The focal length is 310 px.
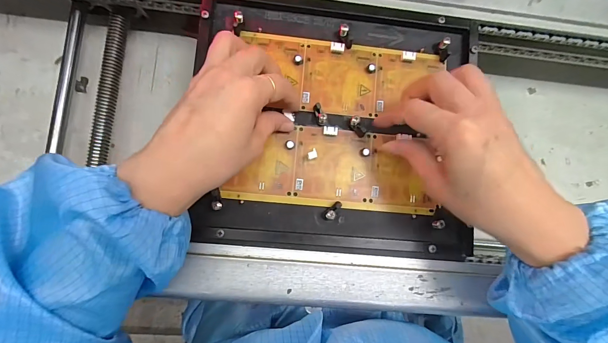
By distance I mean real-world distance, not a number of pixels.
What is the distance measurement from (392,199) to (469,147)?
0.107 metres

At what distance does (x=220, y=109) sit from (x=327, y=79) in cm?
13.0

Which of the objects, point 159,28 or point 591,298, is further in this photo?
point 159,28

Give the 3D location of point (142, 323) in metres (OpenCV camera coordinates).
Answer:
(-0.501, 0.470, 0.951)

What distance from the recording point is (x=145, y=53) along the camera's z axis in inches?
15.28

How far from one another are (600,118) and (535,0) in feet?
0.767

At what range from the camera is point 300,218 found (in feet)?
0.934

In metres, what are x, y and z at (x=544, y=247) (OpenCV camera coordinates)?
(0.152, 0.048, 0.194)

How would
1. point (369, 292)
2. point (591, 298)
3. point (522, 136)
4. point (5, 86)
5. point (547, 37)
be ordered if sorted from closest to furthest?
point (591, 298), point (369, 292), point (547, 37), point (5, 86), point (522, 136)

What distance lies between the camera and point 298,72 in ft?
0.964

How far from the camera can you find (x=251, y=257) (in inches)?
10.81

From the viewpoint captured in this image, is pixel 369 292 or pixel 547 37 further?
pixel 547 37

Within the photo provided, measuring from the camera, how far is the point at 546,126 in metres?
0.429

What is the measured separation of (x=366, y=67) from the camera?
0.976 feet

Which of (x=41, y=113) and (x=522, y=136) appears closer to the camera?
(x=41, y=113)

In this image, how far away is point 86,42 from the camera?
37.4 centimetres

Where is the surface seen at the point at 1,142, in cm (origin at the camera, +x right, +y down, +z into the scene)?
(-35.4, -3.4, 36.0)

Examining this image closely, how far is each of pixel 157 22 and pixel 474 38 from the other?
1.189 feet

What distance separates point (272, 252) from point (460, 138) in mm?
178

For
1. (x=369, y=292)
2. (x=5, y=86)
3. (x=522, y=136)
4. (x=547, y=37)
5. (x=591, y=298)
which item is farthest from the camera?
(x=522, y=136)

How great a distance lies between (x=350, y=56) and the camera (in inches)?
11.79

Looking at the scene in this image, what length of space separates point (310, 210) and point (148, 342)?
81.6 centimetres

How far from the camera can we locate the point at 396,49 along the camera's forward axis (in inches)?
11.91
